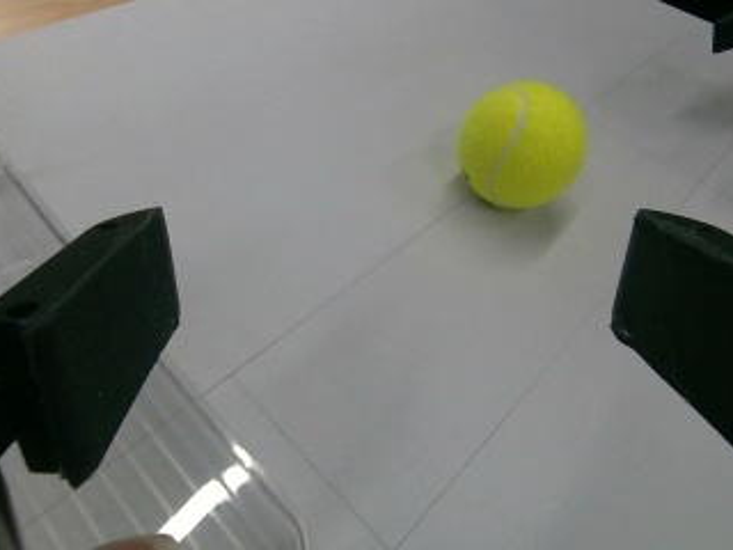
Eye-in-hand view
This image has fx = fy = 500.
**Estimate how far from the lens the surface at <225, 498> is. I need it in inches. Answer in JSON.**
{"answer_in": 6.9}

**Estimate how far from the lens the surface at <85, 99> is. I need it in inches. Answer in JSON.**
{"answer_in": 11.9}

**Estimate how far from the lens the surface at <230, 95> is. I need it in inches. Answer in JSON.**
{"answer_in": 12.6}

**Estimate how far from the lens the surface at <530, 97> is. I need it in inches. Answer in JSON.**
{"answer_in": 9.6}

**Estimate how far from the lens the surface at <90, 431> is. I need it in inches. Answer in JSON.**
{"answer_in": 2.7}

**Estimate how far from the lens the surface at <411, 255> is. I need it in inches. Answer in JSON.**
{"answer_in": 10.1}

